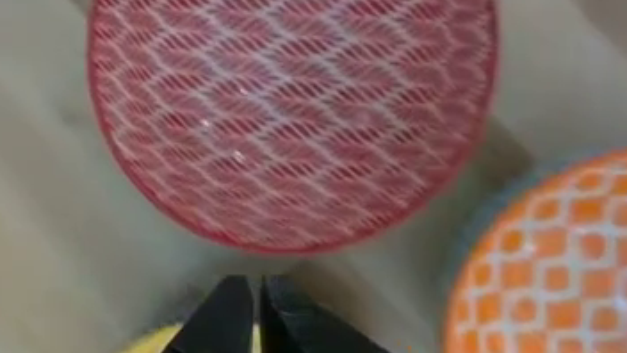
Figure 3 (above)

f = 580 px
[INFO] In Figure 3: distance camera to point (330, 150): 179 millimetres
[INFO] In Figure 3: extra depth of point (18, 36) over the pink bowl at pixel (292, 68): 52 millimetres
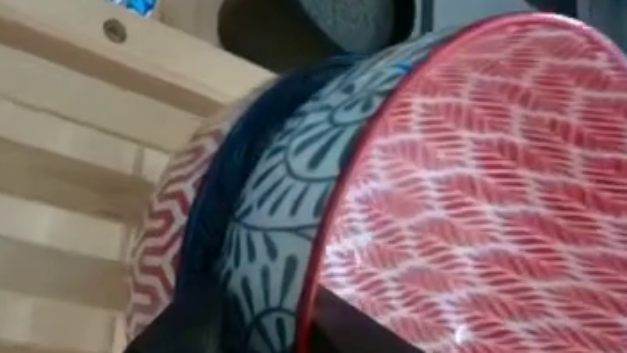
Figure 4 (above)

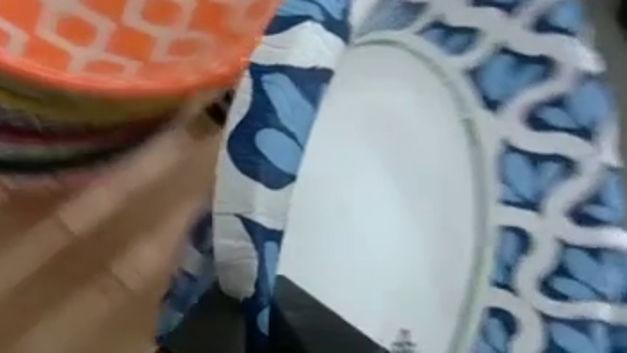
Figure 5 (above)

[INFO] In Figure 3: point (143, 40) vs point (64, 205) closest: point (143, 40)
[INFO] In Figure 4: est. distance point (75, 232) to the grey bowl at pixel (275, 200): 80 millimetres
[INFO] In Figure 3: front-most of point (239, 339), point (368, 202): point (239, 339)
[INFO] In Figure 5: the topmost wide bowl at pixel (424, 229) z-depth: 162 millimetres
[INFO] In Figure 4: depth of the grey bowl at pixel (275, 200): 95 millimetres
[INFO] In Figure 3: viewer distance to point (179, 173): 181 millimetres
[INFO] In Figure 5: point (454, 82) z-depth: 170 millimetres
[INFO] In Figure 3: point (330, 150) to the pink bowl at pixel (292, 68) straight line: 27 millimetres
